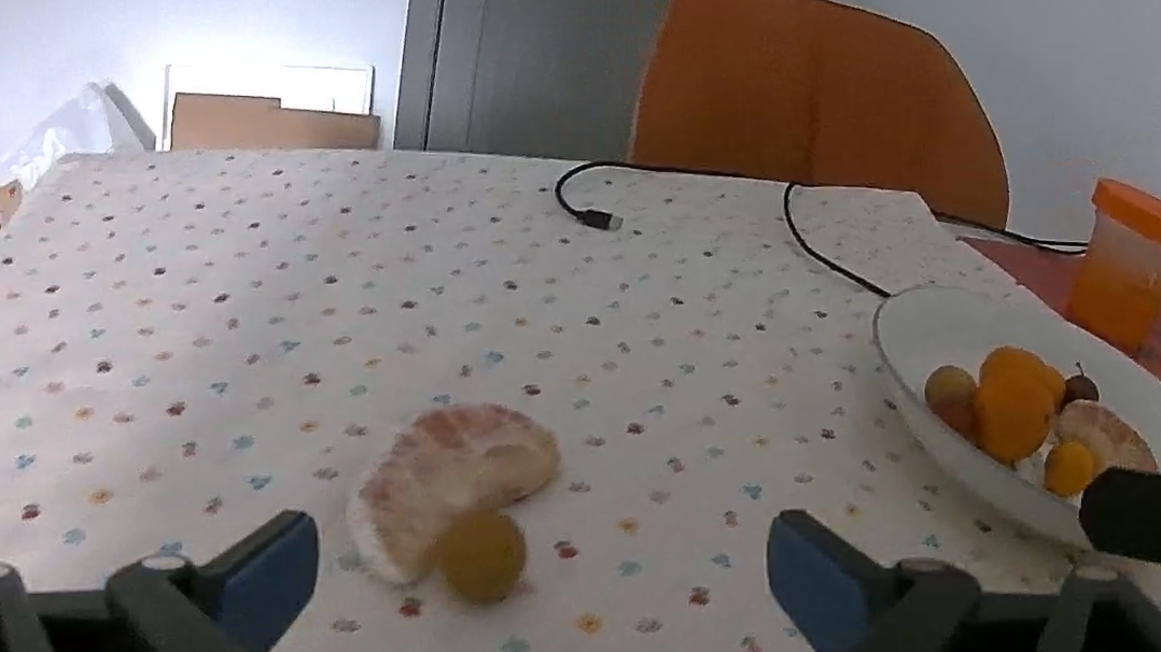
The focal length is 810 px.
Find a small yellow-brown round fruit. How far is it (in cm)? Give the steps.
Location: (480, 552)
Edges: (460, 517), (507, 595)
Span in the image = √((507 - 460)² + (595 - 517)²) = 91 px
Real span ≈ 2.6 cm
Distance from the camera = focal length × real span / span in the image = 810 × 2.6 / 91 = 23.1 cm
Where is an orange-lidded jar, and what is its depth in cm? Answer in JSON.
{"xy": [1138, 246], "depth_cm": 47.6}
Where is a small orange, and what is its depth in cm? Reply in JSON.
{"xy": [1013, 407], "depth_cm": 31.3}
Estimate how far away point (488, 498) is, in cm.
25.8
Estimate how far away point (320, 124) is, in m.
1.628
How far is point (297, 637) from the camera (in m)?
0.205
